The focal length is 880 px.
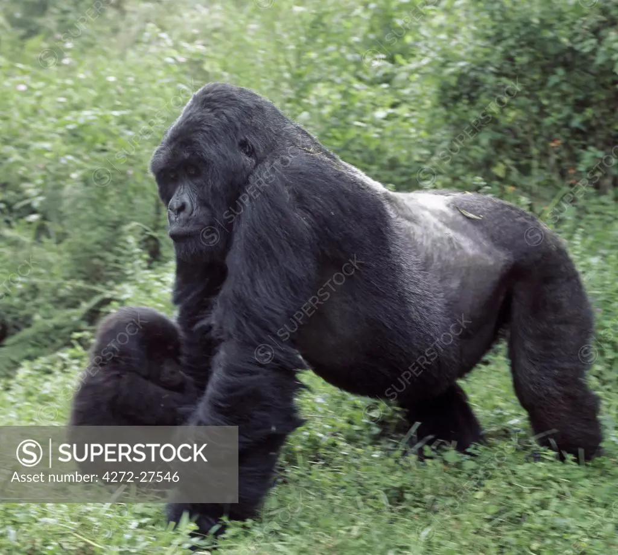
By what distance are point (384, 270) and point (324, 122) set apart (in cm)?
296

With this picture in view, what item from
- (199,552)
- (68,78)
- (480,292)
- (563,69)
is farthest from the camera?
(68,78)

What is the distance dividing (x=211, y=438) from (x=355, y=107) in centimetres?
380

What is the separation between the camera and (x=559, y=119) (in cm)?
629

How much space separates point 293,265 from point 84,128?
12.3ft

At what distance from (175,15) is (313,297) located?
6.48m

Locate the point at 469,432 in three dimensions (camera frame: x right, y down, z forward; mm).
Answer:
(788, 760, 4344)

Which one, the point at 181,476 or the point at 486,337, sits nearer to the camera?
the point at 181,476

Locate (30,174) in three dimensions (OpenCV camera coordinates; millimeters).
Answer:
(-2150, -797, 6820)

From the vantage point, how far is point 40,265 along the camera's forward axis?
6.46 meters

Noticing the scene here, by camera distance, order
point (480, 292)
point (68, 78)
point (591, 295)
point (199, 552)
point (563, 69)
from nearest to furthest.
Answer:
point (199, 552)
point (480, 292)
point (591, 295)
point (563, 69)
point (68, 78)

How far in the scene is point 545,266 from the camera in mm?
4027

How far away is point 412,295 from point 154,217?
340 cm

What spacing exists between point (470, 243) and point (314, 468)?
1247 mm

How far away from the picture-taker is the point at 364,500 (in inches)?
144

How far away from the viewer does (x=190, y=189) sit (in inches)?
143

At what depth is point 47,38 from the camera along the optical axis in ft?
31.7

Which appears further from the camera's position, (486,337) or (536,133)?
(536,133)

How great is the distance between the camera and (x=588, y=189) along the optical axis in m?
6.17

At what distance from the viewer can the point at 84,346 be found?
19.7 ft

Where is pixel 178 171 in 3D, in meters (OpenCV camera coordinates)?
(-0.54, -0.44, 3.70)

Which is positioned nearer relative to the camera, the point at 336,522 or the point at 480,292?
the point at 336,522

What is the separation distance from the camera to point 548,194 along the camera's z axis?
6.38 metres
